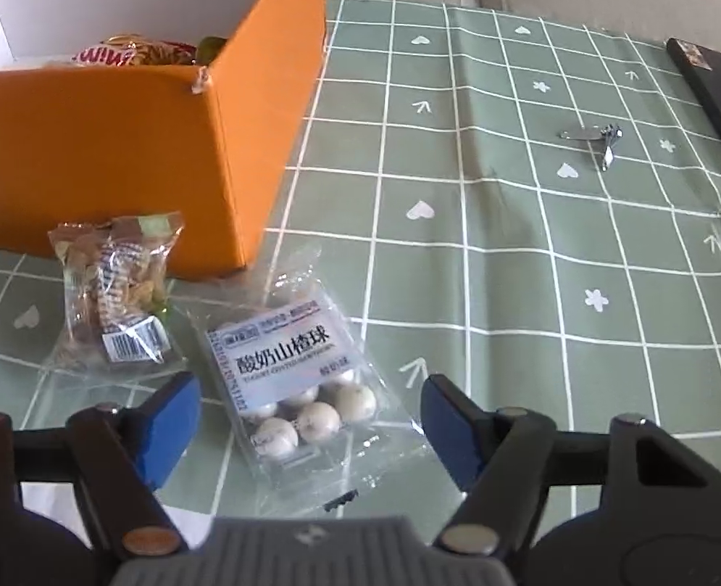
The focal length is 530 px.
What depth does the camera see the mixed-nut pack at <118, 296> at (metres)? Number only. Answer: 0.199
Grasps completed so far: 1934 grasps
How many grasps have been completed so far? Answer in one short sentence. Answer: So far, 1934 grasps have been completed.
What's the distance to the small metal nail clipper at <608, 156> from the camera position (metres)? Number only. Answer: 0.316
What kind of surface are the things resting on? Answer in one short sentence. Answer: They are resting on a green cloth with a white grid and small white shapes printed on it.
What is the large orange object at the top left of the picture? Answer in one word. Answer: Box
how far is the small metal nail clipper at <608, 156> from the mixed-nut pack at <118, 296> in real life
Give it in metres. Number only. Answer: 0.294
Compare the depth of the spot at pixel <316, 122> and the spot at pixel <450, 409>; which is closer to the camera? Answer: spot at pixel <450, 409>
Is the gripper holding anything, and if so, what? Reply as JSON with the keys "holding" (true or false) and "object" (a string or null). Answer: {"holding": false, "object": null}
